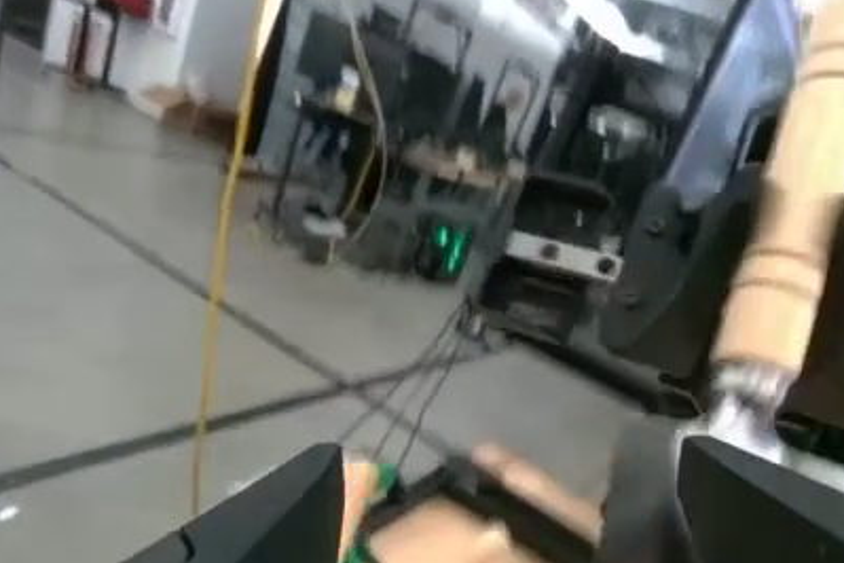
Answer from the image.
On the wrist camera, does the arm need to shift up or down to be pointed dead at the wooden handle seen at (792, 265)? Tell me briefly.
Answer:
Needs to go up.
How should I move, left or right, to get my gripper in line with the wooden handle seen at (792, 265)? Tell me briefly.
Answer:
The wooden handle seen at (792, 265)? right.
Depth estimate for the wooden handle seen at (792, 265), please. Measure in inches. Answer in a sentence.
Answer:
The depth is 6.4in.
